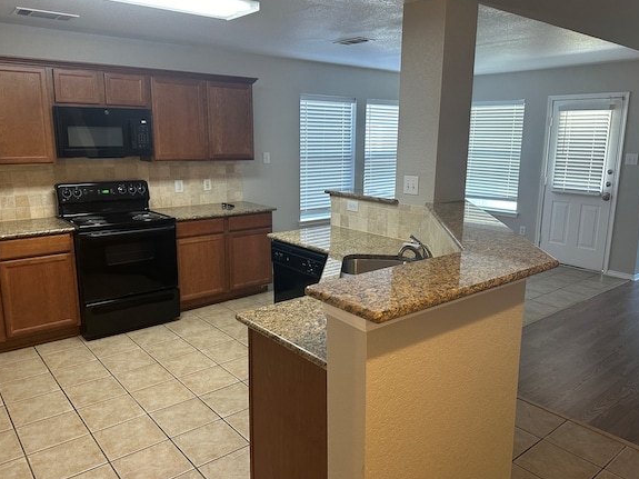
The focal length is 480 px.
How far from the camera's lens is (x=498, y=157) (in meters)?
6.63

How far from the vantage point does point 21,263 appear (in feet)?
11.3

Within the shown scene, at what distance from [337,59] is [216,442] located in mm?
4203

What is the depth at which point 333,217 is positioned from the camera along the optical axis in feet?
12.4

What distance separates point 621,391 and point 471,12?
251cm

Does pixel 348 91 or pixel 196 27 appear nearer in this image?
pixel 196 27

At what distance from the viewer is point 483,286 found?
4.28 ft

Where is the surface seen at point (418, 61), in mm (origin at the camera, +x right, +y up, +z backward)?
(586, 1054, -2849)

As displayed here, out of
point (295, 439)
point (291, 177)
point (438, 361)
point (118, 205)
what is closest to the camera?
point (438, 361)

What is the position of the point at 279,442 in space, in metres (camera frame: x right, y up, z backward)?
(-0.15, -0.76, -1.78)

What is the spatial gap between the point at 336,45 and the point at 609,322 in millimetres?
3442

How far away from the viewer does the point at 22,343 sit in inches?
143

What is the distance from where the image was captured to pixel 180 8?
284cm

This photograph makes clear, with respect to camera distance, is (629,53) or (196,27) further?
(629,53)

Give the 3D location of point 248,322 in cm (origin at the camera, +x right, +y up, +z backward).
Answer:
(-27, -31, -181)

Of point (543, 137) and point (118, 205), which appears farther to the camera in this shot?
point (543, 137)

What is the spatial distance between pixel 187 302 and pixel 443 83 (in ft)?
9.61

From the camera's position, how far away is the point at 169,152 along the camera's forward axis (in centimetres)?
429

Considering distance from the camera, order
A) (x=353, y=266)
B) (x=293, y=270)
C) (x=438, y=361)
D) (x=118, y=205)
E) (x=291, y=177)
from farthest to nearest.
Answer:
1. (x=291, y=177)
2. (x=118, y=205)
3. (x=293, y=270)
4. (x=353, y=266)
5. (x=438, y=361)

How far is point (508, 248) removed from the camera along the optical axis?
1.73m

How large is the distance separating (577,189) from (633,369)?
10.0ft

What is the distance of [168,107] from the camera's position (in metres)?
4.21

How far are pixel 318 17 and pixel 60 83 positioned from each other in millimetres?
2049
